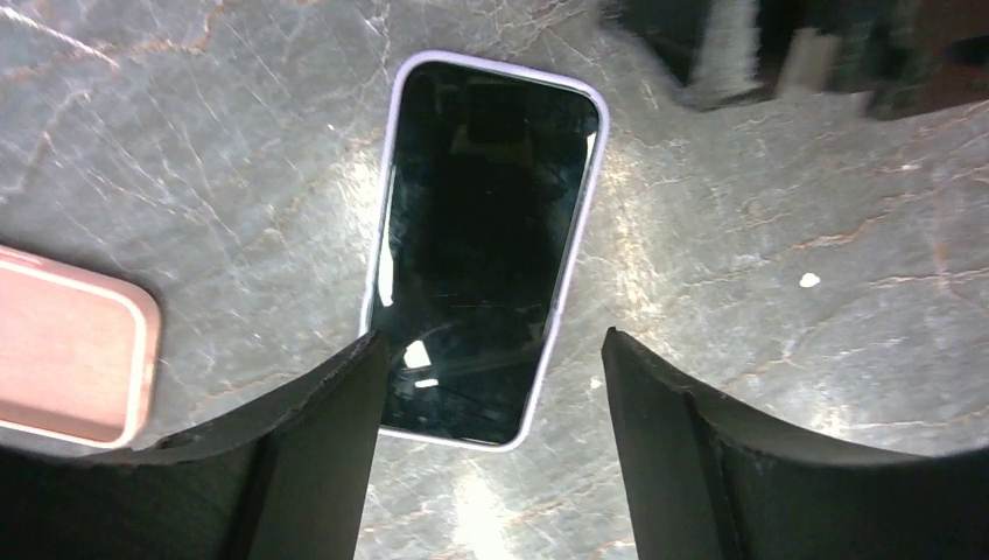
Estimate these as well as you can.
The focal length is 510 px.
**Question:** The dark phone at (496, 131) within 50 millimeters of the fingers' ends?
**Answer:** No

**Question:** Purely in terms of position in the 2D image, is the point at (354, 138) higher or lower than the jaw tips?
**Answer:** Higher

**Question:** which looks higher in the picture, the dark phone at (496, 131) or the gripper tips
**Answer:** The dark phone at (496, 131)

